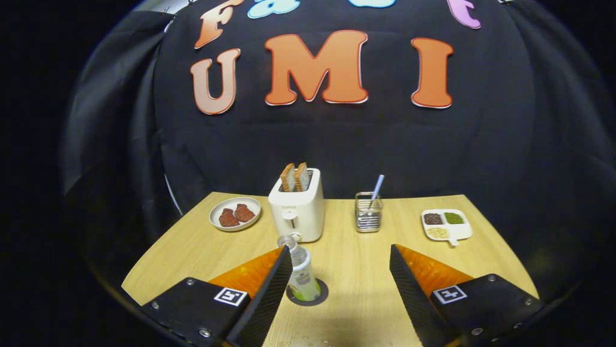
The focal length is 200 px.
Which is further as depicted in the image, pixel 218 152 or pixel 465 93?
pixel 218 152

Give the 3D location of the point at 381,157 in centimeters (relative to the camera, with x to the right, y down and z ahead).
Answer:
(25.0, -6.2, 63.6)

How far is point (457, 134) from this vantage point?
0.522 m

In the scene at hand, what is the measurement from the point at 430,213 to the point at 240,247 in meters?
0.588

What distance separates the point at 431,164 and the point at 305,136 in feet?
1.538

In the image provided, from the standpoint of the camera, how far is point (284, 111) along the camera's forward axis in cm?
65.5

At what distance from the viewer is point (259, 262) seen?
0.122 metres

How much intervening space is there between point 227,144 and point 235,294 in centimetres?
81.2

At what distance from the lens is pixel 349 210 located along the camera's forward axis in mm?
655

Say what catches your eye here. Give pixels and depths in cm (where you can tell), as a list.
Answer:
- white toaster (296, 209): 45.2 cm
- small clear bottle (300, 268)
- wooden table (348, 256): 44.7 cm
- dark round coaster (323, 292): 34.4 cm
- clear glass cup (368, 211)

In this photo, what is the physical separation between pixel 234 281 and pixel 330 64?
2.159 feet

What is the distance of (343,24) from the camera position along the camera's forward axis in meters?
0.464

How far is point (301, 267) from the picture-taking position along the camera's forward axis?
0.258 meters

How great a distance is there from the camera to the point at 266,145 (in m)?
0.736

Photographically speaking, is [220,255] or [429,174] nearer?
[220,255]

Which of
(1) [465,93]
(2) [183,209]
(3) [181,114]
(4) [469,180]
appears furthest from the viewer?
(2) [183,209]

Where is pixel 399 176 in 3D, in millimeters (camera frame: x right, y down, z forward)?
(326, 13, 650)

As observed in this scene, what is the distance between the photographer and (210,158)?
86.4cm
